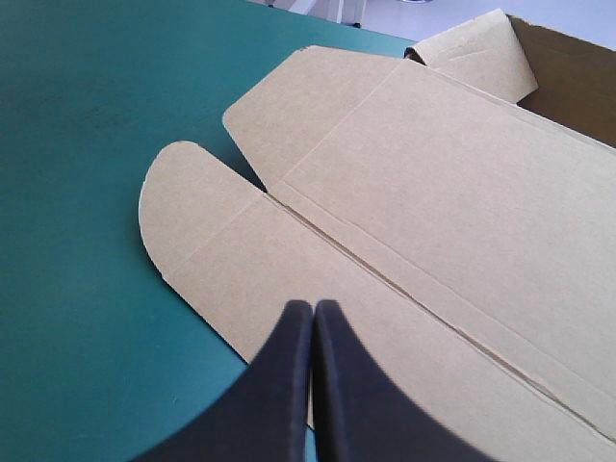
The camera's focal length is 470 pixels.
In this picture, how far from the camera is the surface at (64,339), in cm? Number only. 28
Going by depth from the camera, is the surface at (31,363) the nearer one relative to the surface at (303,335)? (Y/N) N
what depth is the surface at (63,365) at
[cm] Number only. 27
Please tell me the depth of the surface at (249,14) as seen from the camera. [cm] Number only. 67
Tell me the distance from the viewpoint to the surface at (14,109). [cm] Number only. 44
the camera and the surface at (161,373) less than 10 centimetres apart? (Y/N) N
Measure how far the surface at (14,109) and the surface at (64,339) are from each other. [cm] Number only. 26
